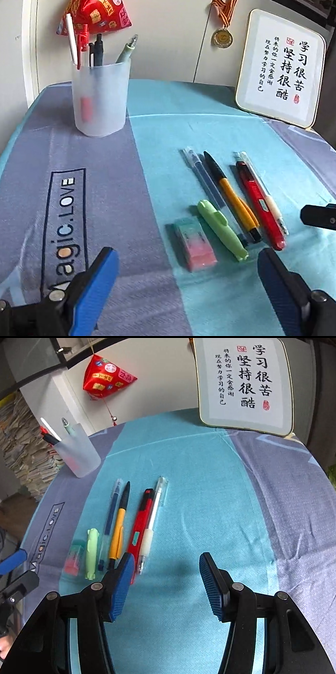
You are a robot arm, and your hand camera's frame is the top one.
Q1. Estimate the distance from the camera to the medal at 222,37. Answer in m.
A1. 0.573 m

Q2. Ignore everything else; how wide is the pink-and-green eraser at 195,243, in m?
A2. 0.021 m

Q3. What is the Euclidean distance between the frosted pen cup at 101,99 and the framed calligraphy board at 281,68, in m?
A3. 0.361 m

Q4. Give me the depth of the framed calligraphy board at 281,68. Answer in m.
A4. 0.384 m

